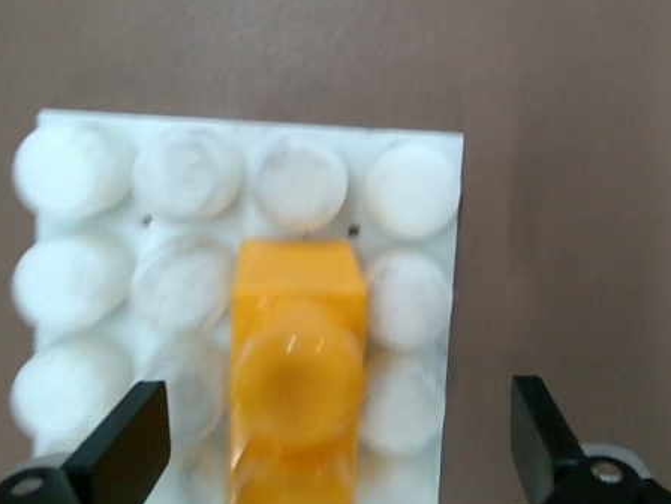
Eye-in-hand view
Q1. how far should the hand go to the side and up or down to be in front of the yellow block
A1. left by 0.7 centimeters, up by 2.5 centimeters

